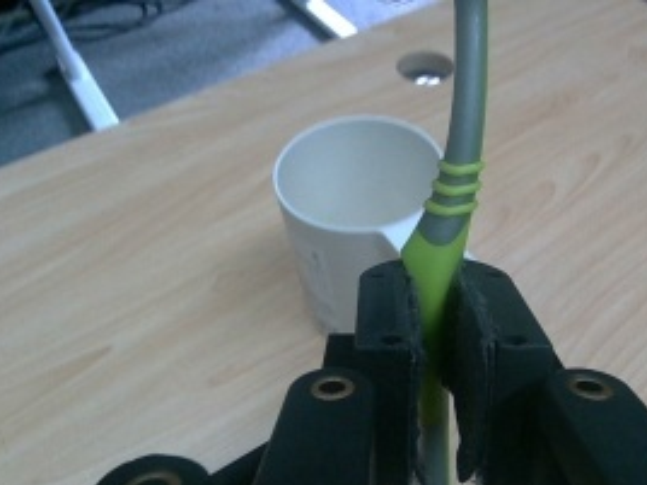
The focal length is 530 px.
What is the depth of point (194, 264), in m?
0.322
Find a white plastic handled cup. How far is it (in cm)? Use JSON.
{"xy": [358, 165], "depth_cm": 26.3}
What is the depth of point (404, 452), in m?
0.083
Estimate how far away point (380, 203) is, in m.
0.279
